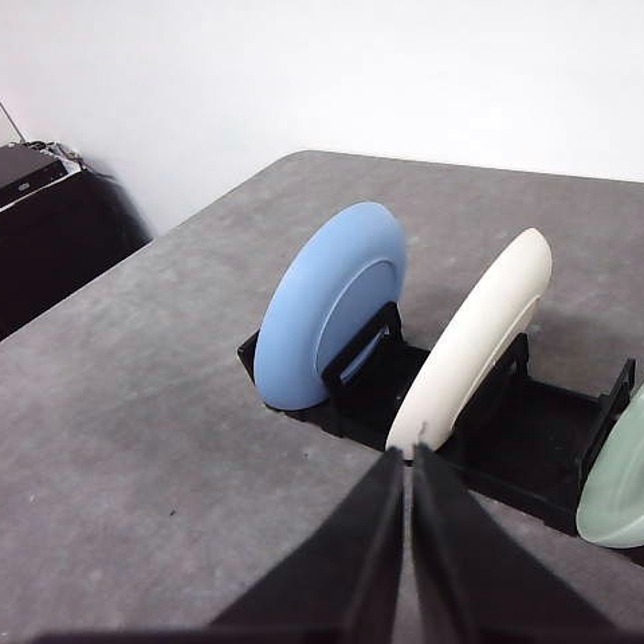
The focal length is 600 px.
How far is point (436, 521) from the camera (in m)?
0.092
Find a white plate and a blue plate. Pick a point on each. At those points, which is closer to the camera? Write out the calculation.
White plate: pixel (497, 309), depth ≈ 37.3 cm
Blue plate: pixel (345, 274), depth ≈ 46.7 cm
Depths: 37.3 < 46.7
Closer: white plate
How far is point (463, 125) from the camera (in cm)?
88.0
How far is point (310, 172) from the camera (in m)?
1.035
